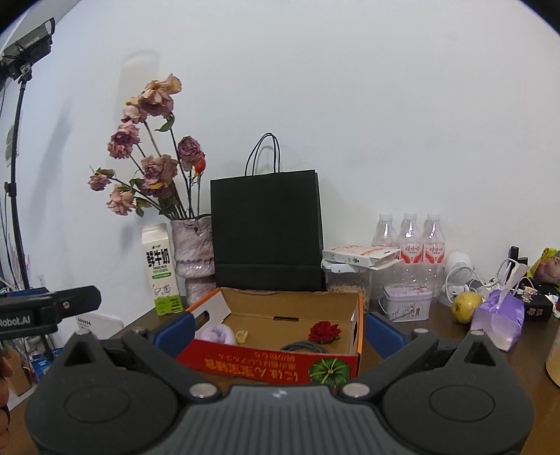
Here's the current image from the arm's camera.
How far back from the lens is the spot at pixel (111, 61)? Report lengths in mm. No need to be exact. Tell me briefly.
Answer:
687mm, roughly.
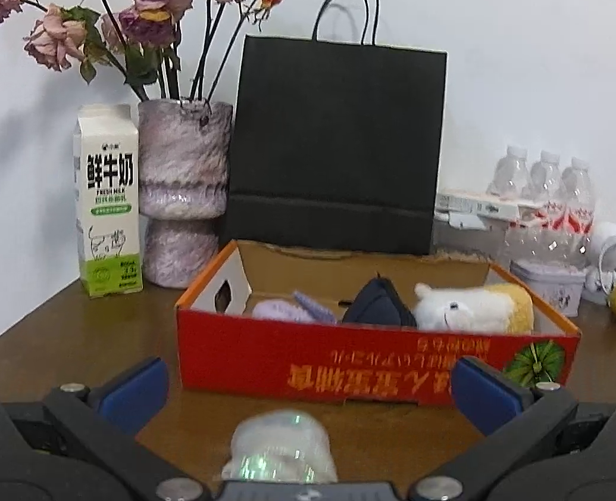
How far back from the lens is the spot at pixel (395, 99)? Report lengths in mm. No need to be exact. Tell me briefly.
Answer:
513mm, roughly.
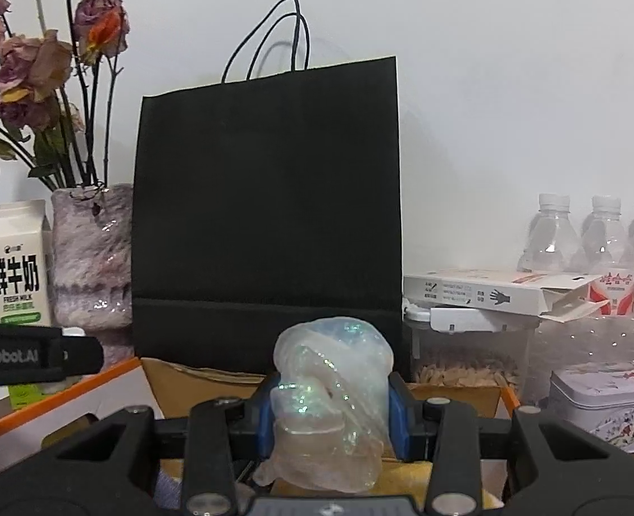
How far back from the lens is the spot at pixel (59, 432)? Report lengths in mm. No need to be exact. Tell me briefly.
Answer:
252mm, roughly.
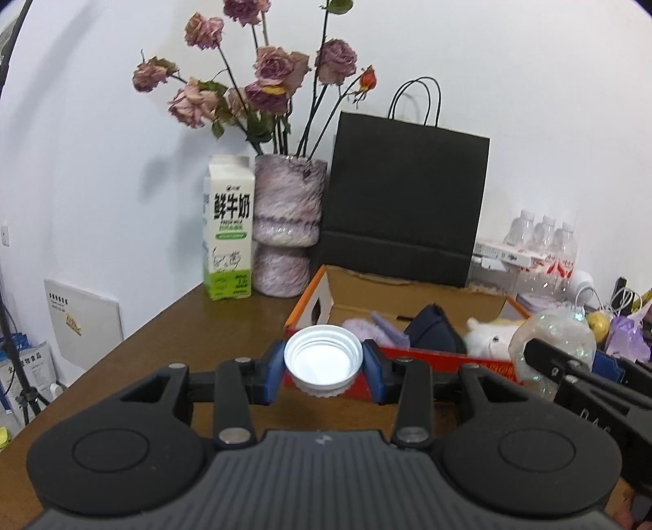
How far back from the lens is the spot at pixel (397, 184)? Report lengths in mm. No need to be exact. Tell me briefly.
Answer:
464mm, roughly.
